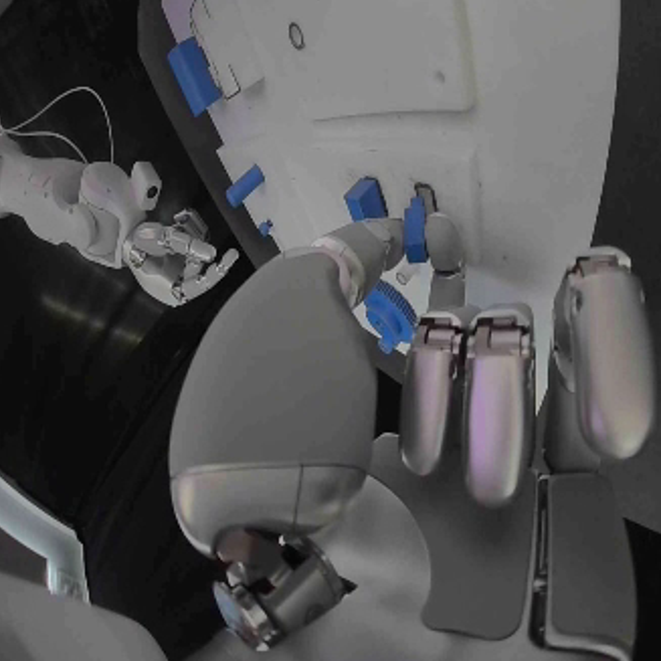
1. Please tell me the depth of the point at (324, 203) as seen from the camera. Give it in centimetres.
21 cm.
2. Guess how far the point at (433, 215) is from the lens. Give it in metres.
0.12 m.
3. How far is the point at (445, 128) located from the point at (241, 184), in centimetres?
19 cm.
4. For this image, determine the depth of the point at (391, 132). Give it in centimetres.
12 cm.
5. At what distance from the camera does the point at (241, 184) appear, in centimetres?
23 cm.
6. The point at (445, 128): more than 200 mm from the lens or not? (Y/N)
N.
